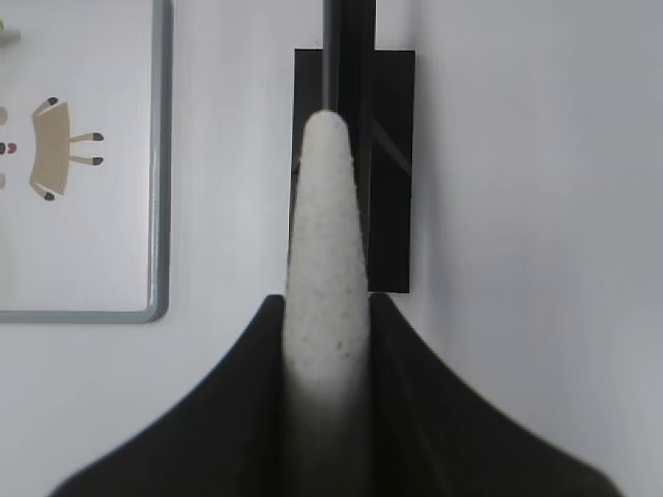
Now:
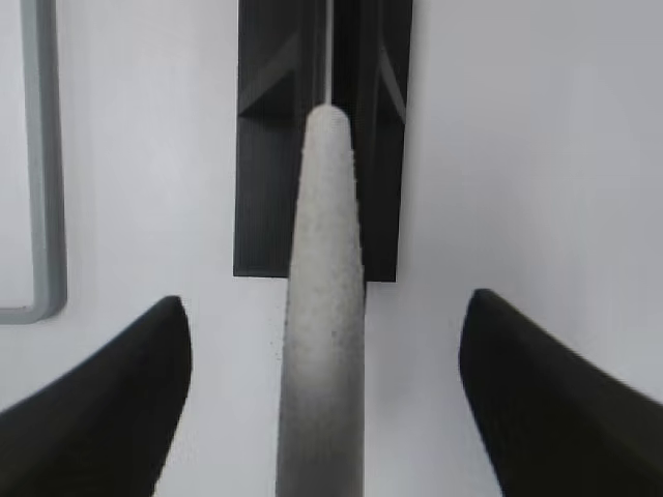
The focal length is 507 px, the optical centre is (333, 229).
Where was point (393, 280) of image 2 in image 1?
[407, 290]
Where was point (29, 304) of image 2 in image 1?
[143, 309]
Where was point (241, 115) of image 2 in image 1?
[294, 171]
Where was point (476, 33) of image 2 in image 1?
[462, 108]
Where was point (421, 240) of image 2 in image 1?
[429, 261]
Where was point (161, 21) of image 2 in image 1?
[240, 110]
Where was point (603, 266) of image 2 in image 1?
[577, 280]
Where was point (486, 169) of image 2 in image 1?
[476, 206]
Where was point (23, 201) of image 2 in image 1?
[143, 235]
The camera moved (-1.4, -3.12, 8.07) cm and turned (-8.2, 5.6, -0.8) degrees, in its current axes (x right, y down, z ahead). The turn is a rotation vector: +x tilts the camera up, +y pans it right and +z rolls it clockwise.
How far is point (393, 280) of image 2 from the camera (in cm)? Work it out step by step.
Same point in image 1: (407, 290)
Lens distortion: small
Corrected for the turn = (407, 290) rotated by (8.2, -5.6, 0.8) degrees = (356, 218)
Disparity in y = 218 - 280 = -62 px
Pixels from centre = 218 - 229 = -11 px
Depth = (focal length · move down - pixels from centre · move ahead) / disparity = (507 · (-3.12) - (-11) · 8.07) / (-62) = (-1581.84 - (-88.77)) / (-62) = -1493.07 / (-62) = 24.1 cm
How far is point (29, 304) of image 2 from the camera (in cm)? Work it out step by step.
Same point in image 1: (143, 309)
Lens distortion: small
Corrected for the turn = (143, 309) rotated by (8.2, -5.6, 0.8) degrees = (86, 234)
Disparity in y = 234 - 304 = -70 px
Pixels from centre = 234 - 229 = 5 px
Depth = (focal length · move down - pixels from centre · move ahead) / disparity = (507 · (-3.12) - 5 · 8.07) / (-70) = (-1581.84 - 40.35) / (-70) = -1622.19 / (-70) = 23.2 cm
